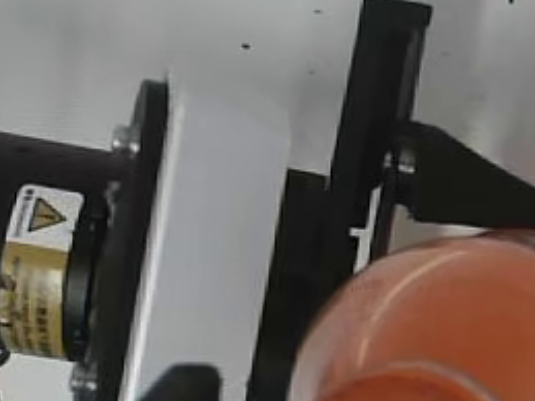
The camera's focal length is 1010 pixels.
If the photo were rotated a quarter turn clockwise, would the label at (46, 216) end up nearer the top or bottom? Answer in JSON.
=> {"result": "top"}
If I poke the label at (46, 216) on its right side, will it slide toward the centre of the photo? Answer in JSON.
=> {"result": "no"}
